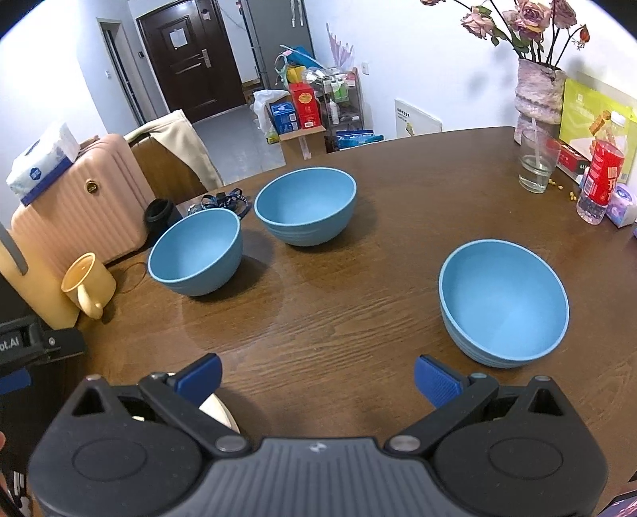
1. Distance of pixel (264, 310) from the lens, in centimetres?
The depth is 38.4 centimetres.
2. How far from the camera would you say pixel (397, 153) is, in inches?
Approximately 23.5 inches.
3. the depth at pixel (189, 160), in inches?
It's about 26.2 inches away.
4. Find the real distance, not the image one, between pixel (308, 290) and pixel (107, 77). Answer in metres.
Estimated: 3.287 metres.
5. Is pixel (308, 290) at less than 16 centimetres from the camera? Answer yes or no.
No
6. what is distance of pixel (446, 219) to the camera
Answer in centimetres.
That's 43.8 centimetres.
